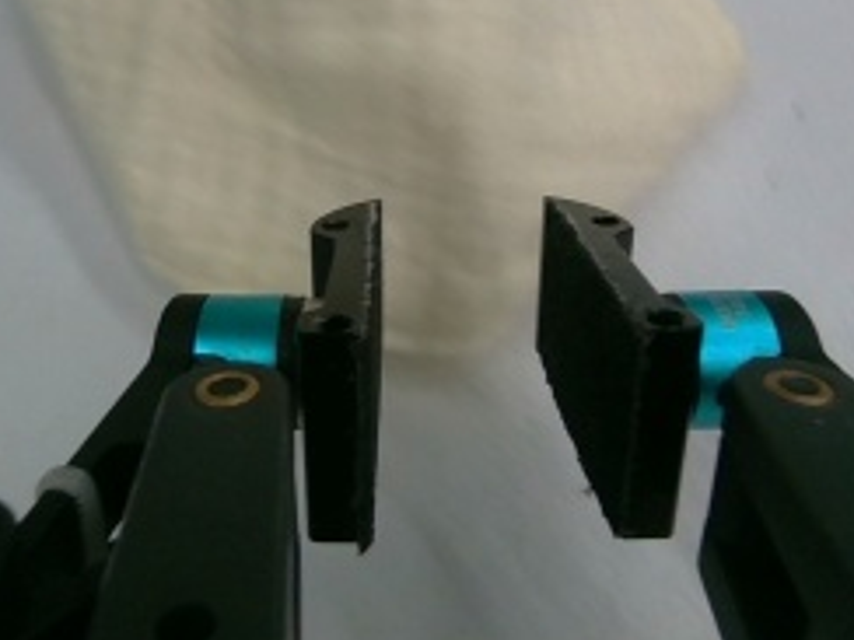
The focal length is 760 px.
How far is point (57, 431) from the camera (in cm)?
14.2
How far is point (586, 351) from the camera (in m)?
0.087
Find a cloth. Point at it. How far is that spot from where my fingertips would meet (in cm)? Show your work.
Where the fingertips would meet: pixel (444, 281), depth ~ 11.2 cm
Cloth: pixel (344, 29), depth ~ 18.4 cm
Forward = object depth - fingertip depth = 18.4 - 11.2 = 7.2 cm
Right of the fingertips ~ -1.8 cm
Down from the fingertips ~ -5.7 cm
Distance = sqrt(forward**2 + right**2 + down**2) = sqrt(7.2**2 + (-1.8)**2 + (-5.7)**2) = 9.4 cm
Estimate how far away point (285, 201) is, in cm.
16.2
